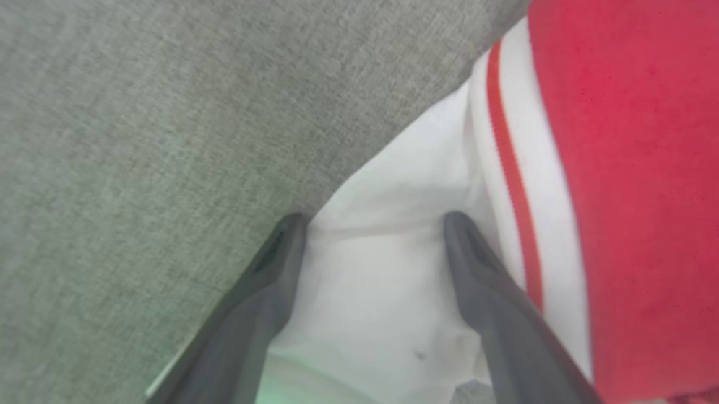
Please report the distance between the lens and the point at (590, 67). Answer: about 7.5 cm
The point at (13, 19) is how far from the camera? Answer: about 8.1 cm
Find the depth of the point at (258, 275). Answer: about 7.9 cm
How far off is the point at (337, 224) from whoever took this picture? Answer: about 9.3 cm
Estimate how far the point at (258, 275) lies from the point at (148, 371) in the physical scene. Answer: about 4.6 cm
